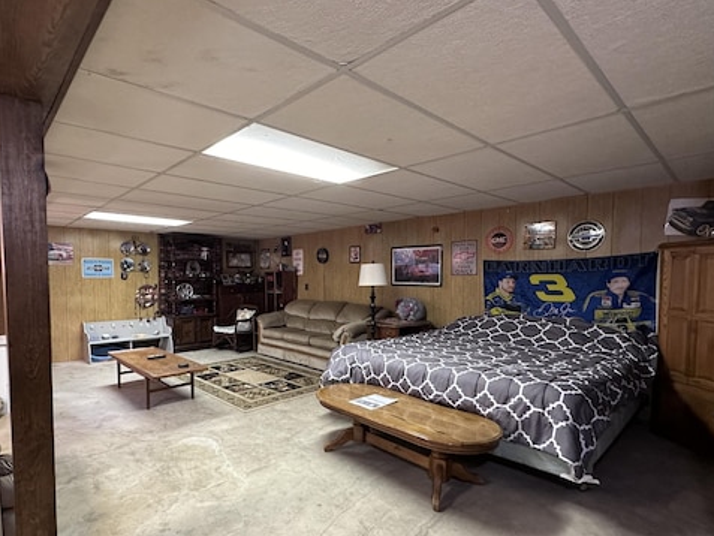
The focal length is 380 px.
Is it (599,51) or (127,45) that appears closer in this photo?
(127,45)

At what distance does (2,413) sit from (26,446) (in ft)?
4.44

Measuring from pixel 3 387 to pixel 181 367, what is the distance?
1.63 m

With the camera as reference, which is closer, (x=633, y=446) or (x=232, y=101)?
(x=232, y=101)

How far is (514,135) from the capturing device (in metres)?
2.44

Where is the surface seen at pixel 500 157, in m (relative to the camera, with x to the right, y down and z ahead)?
(0.96, -0.74, 2.87)

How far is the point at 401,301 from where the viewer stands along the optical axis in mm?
5538

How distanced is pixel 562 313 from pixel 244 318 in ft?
16.4

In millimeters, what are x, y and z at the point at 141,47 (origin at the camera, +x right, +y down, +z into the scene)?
(-763, -768, 1321)

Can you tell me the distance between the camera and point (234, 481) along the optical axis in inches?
96.7

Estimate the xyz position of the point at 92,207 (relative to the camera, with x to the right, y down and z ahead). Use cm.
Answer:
(-315, -71, 425)

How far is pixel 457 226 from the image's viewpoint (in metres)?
5.24

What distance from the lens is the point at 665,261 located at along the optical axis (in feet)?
11.9

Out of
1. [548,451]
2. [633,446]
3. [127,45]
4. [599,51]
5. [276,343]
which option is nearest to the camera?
[127,45]

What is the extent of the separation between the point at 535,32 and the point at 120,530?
2979mm

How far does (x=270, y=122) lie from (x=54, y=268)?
19.4ft

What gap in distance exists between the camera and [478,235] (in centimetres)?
506

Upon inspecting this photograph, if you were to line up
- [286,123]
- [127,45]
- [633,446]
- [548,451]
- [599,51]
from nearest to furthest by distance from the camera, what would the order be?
[127,45], [599,51], [286,123], [548,451], [633,446]

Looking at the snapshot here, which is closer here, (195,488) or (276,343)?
(195,488)

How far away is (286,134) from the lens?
2.26 meters

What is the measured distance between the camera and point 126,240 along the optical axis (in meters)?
6.55

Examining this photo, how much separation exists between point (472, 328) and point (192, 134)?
3.70 metres

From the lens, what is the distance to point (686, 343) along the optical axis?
3.48m
